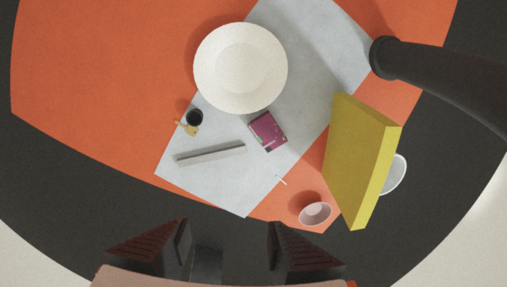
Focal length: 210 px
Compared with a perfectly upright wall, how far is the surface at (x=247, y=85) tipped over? 90 degrees
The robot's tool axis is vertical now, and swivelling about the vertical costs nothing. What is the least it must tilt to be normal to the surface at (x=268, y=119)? 0 degrees
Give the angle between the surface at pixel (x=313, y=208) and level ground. 0 degrees
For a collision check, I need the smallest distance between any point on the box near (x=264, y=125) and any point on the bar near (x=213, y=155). 1 in
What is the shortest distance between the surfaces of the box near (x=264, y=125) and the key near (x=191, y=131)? 4 in
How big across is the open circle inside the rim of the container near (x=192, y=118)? 1 in
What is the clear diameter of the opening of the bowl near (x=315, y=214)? 3 in
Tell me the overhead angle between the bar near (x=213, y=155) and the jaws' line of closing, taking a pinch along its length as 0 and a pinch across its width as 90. 15 degrees
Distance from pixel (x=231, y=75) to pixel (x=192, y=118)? 4 in
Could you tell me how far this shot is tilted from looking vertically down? 27 degrees
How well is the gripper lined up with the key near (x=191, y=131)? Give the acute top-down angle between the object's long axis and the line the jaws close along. 31 degrees
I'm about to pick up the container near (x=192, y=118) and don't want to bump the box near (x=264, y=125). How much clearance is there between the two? 3 in
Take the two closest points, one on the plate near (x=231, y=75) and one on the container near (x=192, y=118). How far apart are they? 1 in
